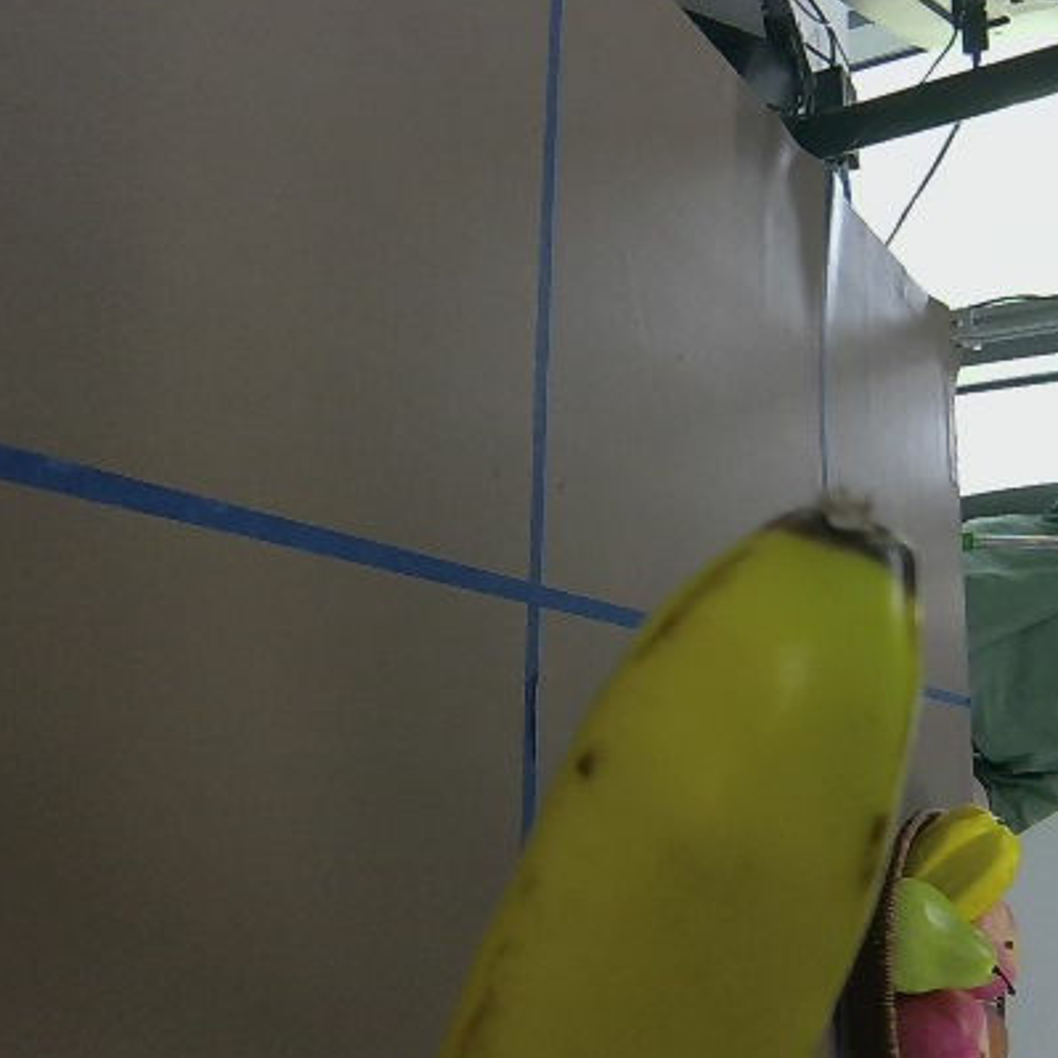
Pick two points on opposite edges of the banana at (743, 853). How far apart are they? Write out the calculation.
True span ≈ 3.2 cm
Edge pixels: (558, 773), (870, 908)
Span in the image = √((870 - 558)² + (908 - 773)²) = 340 px
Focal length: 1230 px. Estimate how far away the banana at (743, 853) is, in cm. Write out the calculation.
Depth = focal length × true span / span in the image = 1230 × 3.2 / 340 = 11.6 cm
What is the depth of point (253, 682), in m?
0.43
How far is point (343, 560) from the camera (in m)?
0.47
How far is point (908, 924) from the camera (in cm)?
85.6
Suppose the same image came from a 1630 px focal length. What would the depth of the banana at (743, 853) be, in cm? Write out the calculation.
Depth = focal length × true span / span in the image = 1630 × 3.2 / 340 = 15.3 cm
